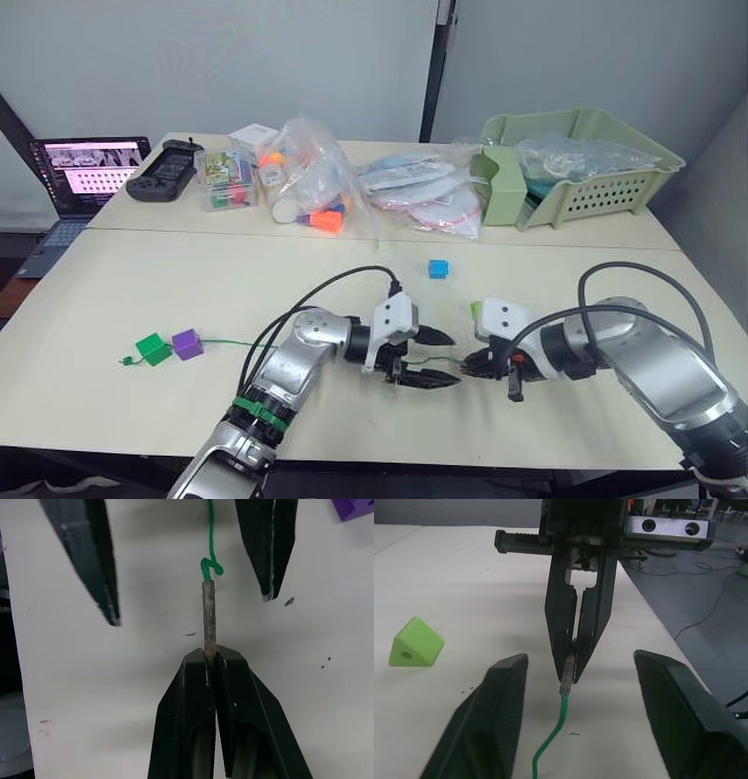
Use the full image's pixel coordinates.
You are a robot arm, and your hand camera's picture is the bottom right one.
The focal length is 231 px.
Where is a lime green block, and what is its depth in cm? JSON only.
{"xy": [415, 643], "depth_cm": 16.8}
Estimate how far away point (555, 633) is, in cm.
11.7
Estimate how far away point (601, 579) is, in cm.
11.9
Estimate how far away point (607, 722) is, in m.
0.140
